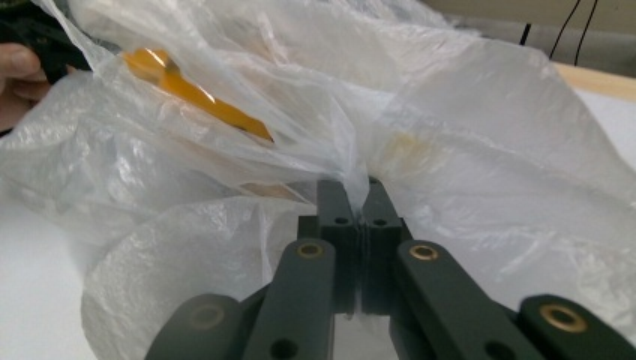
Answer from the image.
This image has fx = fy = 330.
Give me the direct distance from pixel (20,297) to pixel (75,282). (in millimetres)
42 millimetres
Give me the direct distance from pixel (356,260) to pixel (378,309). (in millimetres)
13 millimetres
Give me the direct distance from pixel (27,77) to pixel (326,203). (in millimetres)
282 millimetres
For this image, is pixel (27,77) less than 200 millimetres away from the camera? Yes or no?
no
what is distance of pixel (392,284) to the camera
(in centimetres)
8.0 centimetres
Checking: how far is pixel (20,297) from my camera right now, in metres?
0.236 metres
